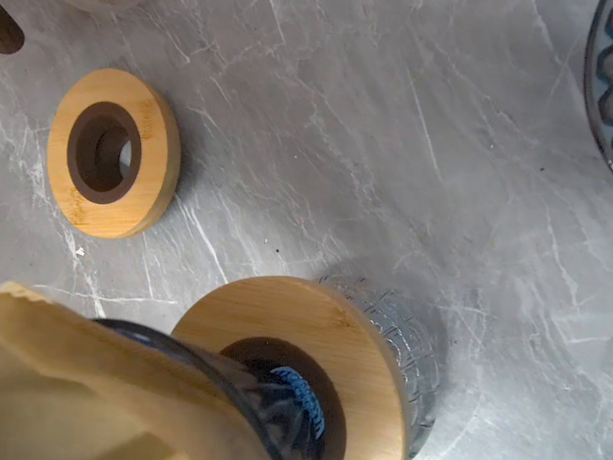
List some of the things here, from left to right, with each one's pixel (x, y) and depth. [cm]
- wooden ring: [113, 157]; 29.2 cm
- textured glass cup: [411, 344]; 24.2 cm

